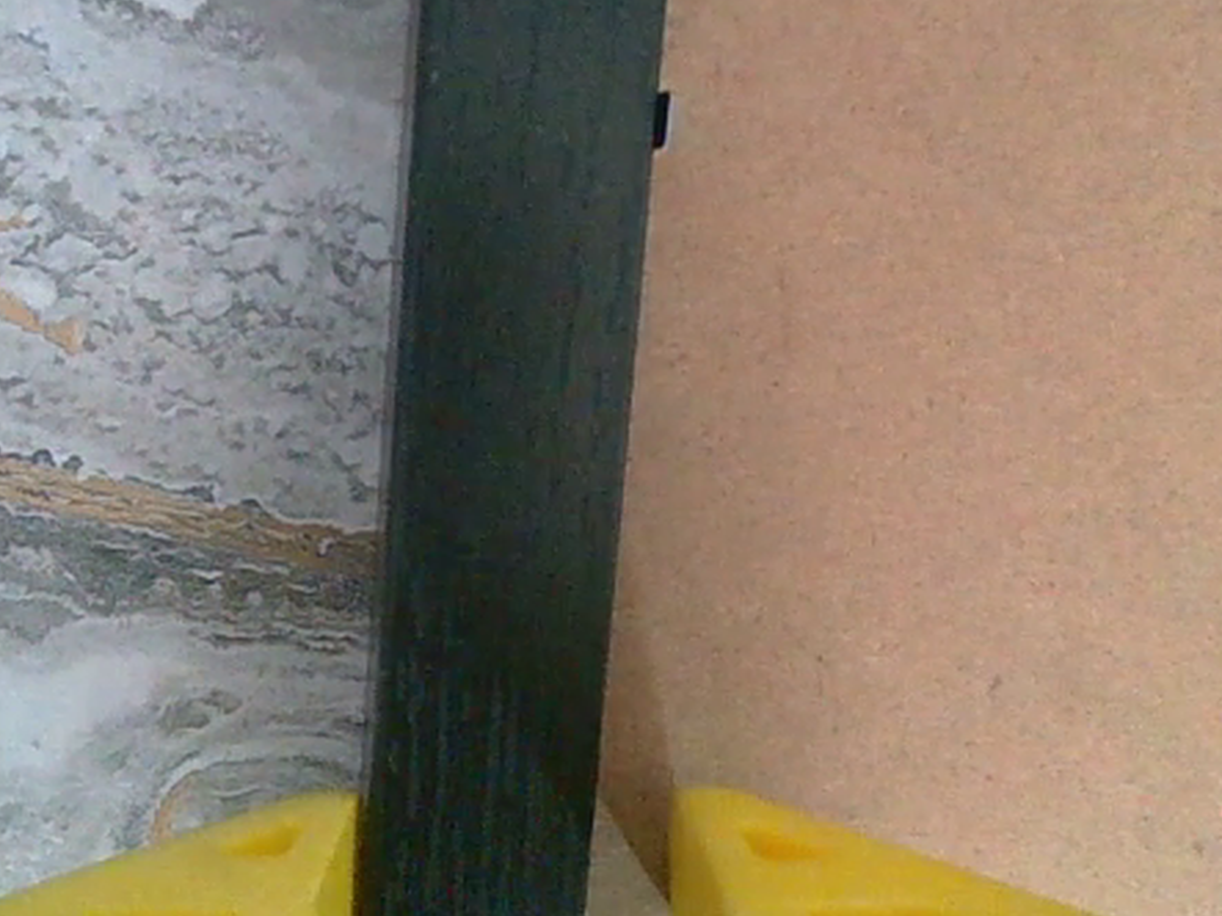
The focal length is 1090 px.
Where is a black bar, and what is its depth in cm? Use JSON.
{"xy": [536, 48], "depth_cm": 7.7}
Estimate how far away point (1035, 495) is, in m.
0.110
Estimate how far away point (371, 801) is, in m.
0.082
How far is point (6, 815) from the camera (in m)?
0.106
